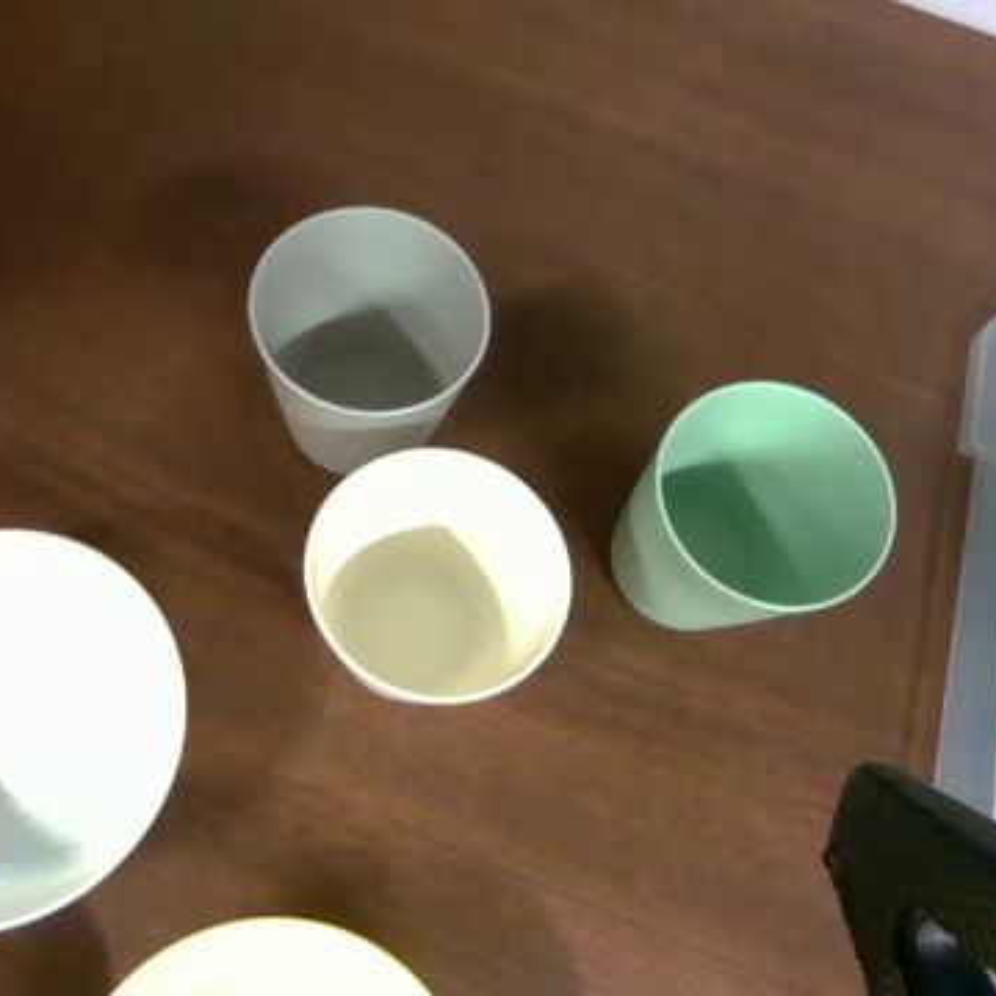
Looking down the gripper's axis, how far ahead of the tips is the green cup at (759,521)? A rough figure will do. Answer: 24cm
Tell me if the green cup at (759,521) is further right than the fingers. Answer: Yes
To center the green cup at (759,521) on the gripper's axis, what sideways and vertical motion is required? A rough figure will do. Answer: 13cm to the right, 9cm down
